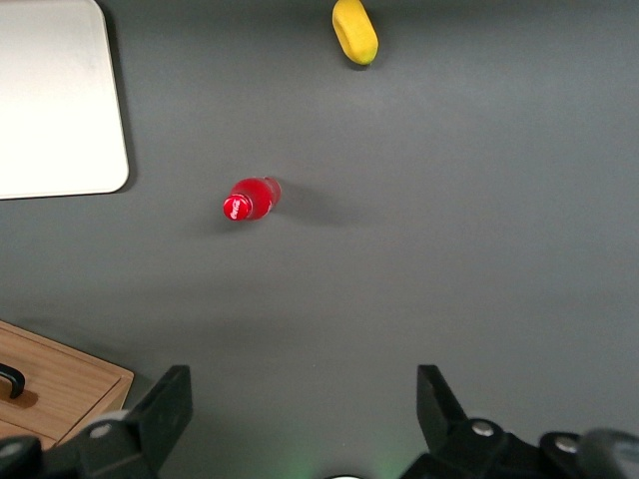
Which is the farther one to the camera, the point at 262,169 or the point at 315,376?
the point at 315,376

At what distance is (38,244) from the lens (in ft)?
1.977

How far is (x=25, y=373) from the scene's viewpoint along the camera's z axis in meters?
0.552

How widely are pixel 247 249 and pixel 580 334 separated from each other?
57.0cm

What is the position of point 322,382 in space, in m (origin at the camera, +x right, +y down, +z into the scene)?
(-0.002, 0.242, 0.652)

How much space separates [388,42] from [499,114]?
0.194 meters

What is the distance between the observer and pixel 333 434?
2.207ft

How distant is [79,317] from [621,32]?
0.924 meters

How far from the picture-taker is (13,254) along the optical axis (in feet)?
1.983

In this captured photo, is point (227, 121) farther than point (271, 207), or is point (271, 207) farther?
point (227, 121)

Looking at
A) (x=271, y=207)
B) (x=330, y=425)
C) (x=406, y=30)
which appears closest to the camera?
(x=271, y=207)

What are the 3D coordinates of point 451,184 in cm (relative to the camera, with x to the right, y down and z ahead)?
(19.4, -8.5, 58.5)

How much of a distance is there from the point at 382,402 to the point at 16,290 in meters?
0.631

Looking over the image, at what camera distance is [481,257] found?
610mm

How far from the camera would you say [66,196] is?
1.920ft

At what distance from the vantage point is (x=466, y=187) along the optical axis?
1.923ft

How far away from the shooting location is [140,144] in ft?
1.880

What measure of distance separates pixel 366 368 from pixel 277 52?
514mm

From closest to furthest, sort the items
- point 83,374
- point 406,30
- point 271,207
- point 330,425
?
point 271,207, point 406,30, point 83,374, point 330,425

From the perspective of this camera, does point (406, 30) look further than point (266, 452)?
No

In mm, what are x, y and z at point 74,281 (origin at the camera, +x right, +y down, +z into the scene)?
(-403, 68, 616)

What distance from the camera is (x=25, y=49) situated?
0.552 meters

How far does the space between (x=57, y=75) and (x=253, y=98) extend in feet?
0.950
